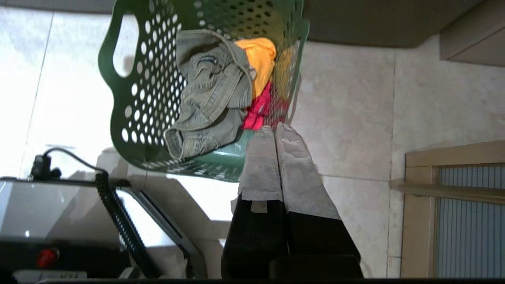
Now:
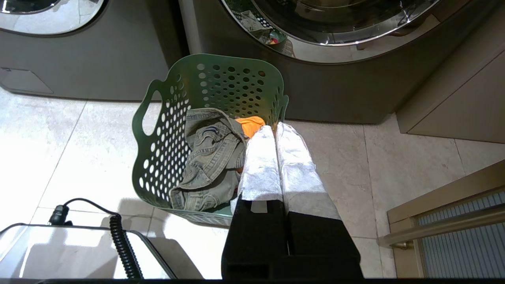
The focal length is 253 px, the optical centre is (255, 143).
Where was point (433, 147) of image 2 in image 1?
[476, 79]
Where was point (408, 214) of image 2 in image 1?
[432, 162]
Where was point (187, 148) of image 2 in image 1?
[181, 79]
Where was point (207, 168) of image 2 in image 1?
[205, 108]
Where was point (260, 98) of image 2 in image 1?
[270, 15]
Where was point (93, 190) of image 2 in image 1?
[82, 126]
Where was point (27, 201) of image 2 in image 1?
[13, 137]
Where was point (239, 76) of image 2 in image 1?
out of view
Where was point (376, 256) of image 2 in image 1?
[385, 198]
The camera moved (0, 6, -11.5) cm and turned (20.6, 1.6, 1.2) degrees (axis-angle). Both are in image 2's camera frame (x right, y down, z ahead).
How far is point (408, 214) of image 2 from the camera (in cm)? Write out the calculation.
Match in image 1: (432, 162)
Lens distortion: small
With the camera's turn undone = (432, 162) rotated by (-20.6, -1.6, -1.2) degrees = (439, 255)
Shift in y = 255 − 214 = 41 px
Pixels from centre = 255 − 143 = 112 px
Depth = (focal length × move down − pixels from centre × move ahead) / shift = (253 × 6 − 112 × (-11.5)) / 41 = (1518 − (-1288)) / 41 = 2806 / 41 = 68.4 cm
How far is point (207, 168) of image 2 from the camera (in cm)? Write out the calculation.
Match in image 1: (205, 108)
Lens distortion: small
With the camera's turn undone = (205, 108) rotated by (-20.6, -1.6, -1.2) degrees = (197, 201)
Shift in y = 201 − 168 = 33 px
Pixels from centre = 201 − 143 = 58 px
Depth = (focal length × move down − pixels from centre × move ahead) / shift = (253 × 6 − 58 × (-11.5)) / 33 = (1518 − (-667)) / 33 = 2185 / 33 = 66.2 cm
